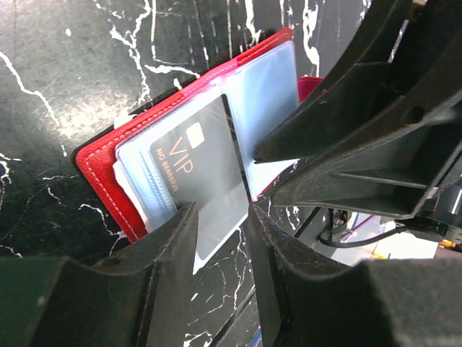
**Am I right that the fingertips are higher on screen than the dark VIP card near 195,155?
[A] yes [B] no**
B

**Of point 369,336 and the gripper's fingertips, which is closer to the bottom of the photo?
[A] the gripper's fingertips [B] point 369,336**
B

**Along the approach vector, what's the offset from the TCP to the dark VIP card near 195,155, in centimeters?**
2.1 centimeters

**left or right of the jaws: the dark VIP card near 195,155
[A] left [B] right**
A

